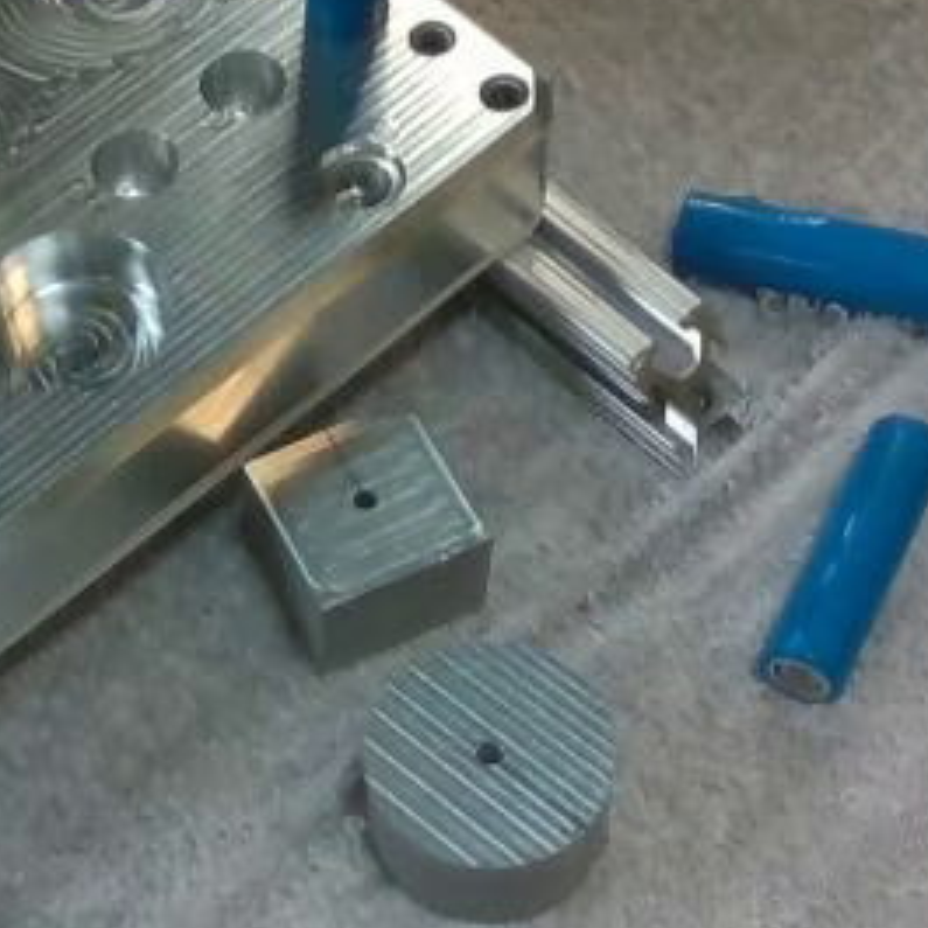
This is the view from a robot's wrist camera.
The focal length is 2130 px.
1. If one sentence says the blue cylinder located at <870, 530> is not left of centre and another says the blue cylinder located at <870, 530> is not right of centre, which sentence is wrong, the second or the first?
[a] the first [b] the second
[b] the second
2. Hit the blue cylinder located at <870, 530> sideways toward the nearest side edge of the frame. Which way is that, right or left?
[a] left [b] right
[b] right
